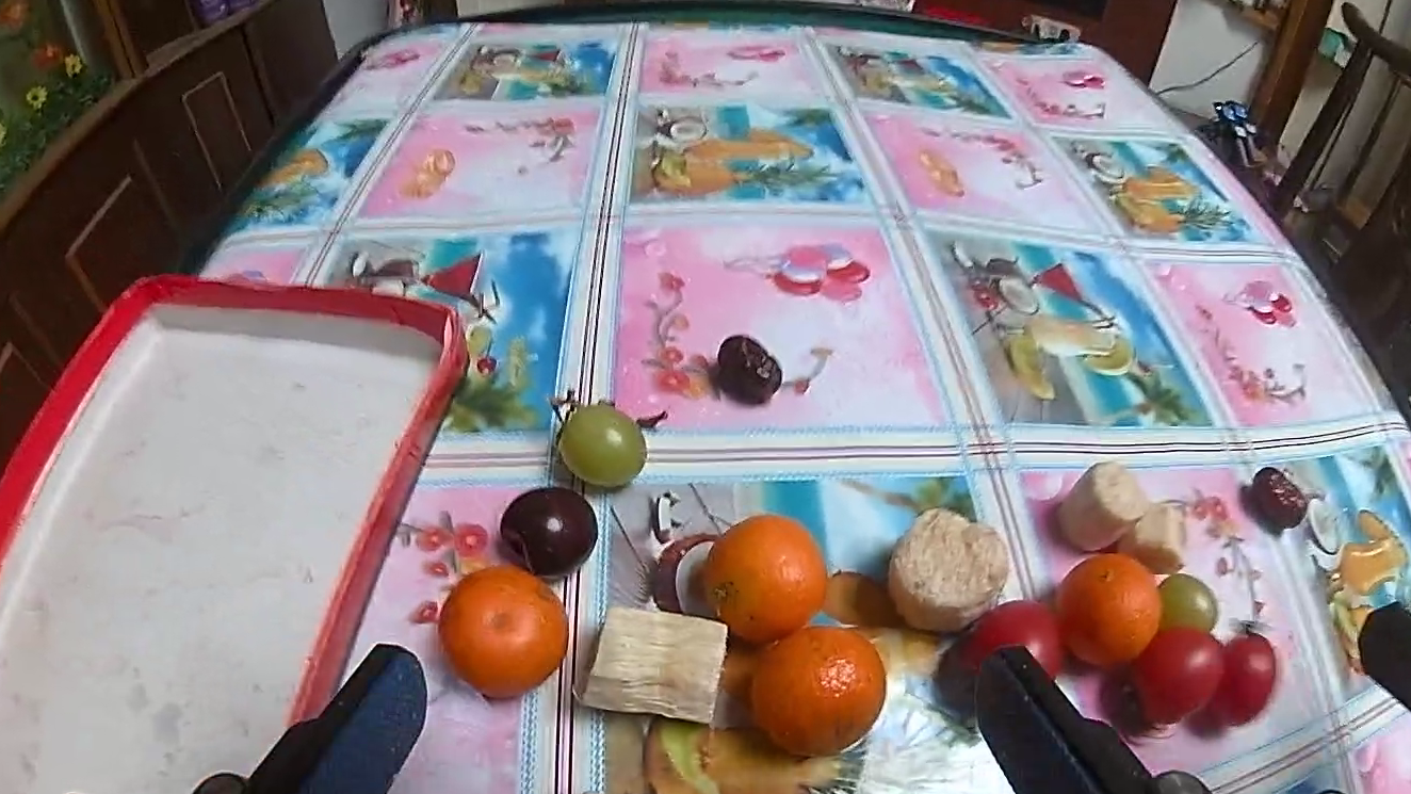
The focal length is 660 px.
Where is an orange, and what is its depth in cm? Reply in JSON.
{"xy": [817, 687], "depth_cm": 15.0}
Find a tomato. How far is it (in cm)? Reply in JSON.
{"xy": [1179, 673], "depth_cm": 15.2}
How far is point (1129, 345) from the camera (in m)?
0.27
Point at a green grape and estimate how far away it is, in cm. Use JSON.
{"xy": [599, 442], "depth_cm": 20.2}
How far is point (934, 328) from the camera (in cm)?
26.4
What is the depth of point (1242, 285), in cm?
29.3
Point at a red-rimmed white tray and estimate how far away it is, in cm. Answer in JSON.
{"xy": [173, 557], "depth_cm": 18.3}
